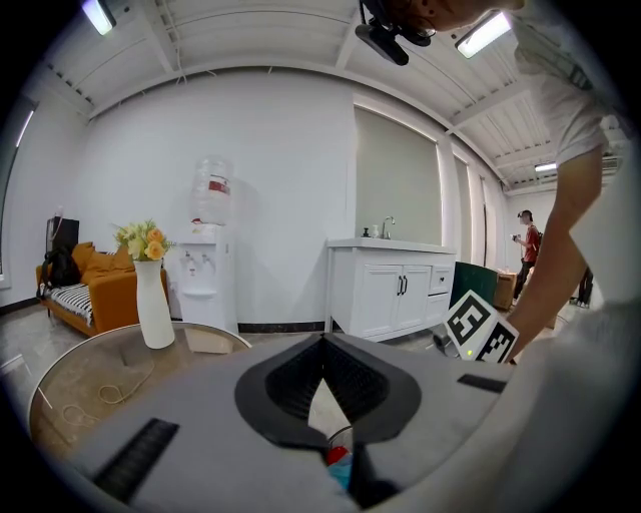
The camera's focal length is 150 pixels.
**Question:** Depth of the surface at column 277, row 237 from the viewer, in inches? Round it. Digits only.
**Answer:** 46

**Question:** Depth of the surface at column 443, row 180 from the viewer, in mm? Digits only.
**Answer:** 1774

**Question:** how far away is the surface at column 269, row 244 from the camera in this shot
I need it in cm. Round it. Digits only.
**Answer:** 115

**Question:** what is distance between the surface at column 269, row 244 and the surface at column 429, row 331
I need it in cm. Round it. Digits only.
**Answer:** 167

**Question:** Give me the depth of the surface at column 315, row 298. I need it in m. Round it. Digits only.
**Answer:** 1.27

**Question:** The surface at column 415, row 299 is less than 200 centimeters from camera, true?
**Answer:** yes

